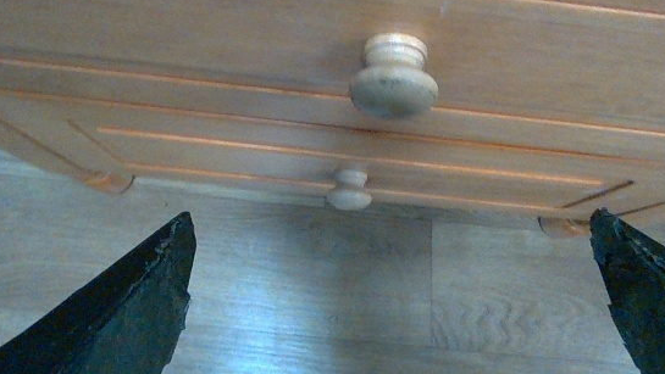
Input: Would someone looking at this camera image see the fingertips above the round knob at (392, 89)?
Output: no
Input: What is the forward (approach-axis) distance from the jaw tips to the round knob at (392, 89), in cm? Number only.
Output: 4.0
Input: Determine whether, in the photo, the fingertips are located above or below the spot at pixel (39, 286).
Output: above
